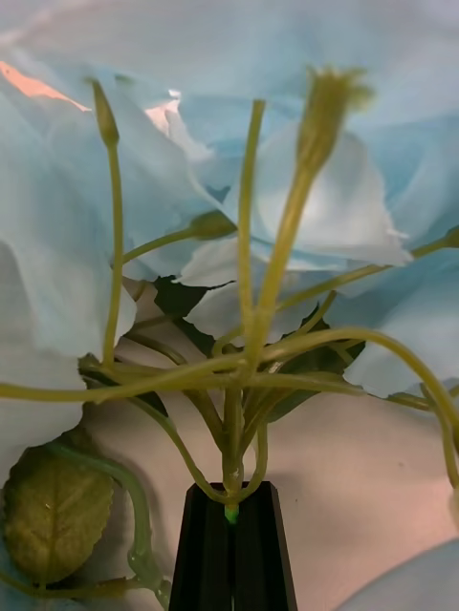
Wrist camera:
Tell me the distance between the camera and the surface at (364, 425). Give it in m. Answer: 0.11
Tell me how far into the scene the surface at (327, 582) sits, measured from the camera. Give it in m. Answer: 0.12
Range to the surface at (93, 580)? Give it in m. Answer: 0.12
